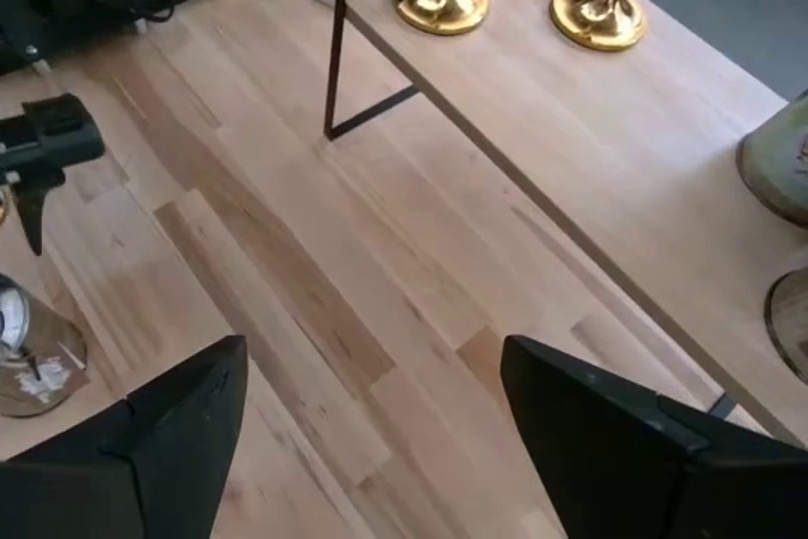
To bring the tool in line with the gold candlestick located at column 603, row 23, nudge it right.
Looking down the gripper's axis, the fingertips are behind the gold candlestick located at column 603, row 23 by 277 millimetres.
Viewed through the wrist-mounted camera, the gold candlestick located at column 603, row 23 is displaced vertically from the gripper's boresight by 100 millimetres up.
